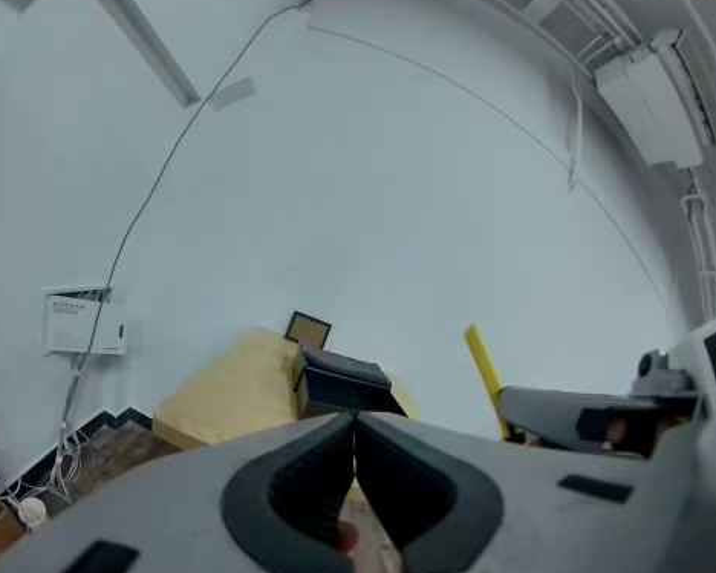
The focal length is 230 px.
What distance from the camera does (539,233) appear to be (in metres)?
1.006

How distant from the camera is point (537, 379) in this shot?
1059mm

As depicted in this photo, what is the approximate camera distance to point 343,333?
86.9cm

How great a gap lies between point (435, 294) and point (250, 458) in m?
0.929

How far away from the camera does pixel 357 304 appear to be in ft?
2.862

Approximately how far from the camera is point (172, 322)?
75.6 cm

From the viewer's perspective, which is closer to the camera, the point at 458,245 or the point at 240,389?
the point at 240,389

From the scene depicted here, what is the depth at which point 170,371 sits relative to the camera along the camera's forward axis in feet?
2.495

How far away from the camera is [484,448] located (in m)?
0.067

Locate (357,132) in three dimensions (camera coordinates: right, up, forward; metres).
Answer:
(0.001, 0.622, 0.839)

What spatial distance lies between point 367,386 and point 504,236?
91.3 cm

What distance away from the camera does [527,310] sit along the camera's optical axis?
1012 millimetres

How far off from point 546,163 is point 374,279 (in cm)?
120.5

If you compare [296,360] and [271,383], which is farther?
[296,360]

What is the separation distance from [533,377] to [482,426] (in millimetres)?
390

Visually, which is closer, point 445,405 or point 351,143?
point 351,143

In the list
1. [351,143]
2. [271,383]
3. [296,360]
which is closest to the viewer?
[271,383]

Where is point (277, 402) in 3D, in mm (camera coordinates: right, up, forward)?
(-162, -235, 422)

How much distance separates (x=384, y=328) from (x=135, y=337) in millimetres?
1060

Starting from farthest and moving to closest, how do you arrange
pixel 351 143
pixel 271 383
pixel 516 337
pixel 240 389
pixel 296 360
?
pixel 516 337 → pixel 351 143 → pixel 296 360 → pixel 271 383 → pixel 240 389

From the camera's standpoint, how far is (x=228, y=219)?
0.778m

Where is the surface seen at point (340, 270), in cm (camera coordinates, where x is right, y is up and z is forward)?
(-6.5, 6.0, 85.6)

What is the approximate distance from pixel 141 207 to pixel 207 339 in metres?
0.575
